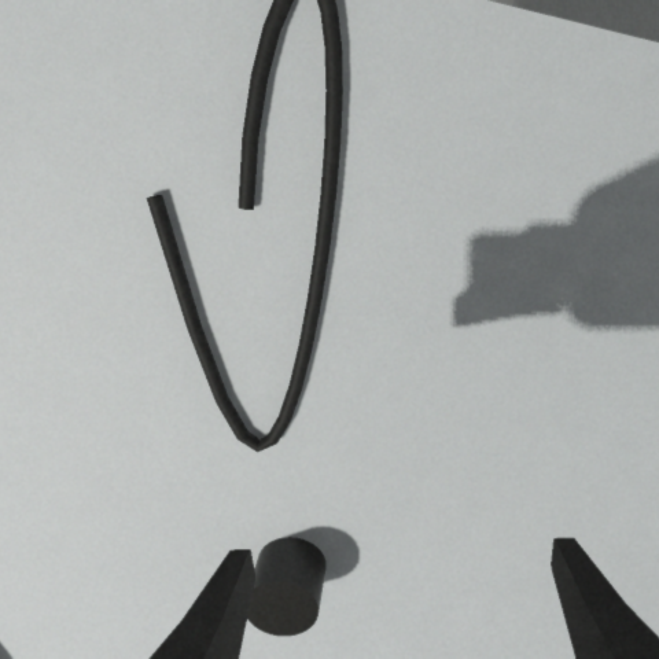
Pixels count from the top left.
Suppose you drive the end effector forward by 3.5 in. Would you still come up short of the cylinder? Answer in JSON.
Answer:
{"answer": false}
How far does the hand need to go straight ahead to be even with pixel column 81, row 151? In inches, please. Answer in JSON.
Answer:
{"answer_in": 3.5}
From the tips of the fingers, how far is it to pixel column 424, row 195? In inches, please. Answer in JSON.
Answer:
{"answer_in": 4.3}
